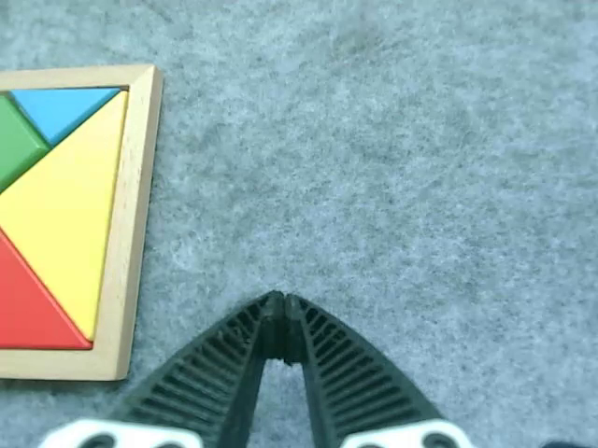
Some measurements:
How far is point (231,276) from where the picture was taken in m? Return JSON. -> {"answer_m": 0.150}
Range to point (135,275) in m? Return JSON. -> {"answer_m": 0.149}
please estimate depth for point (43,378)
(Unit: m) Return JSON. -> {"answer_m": 0.139}
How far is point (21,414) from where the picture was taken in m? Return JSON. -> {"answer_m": 0.144}
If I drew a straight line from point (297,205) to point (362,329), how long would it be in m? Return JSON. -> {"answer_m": 0.049}
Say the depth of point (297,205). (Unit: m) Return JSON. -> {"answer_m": 0.154}
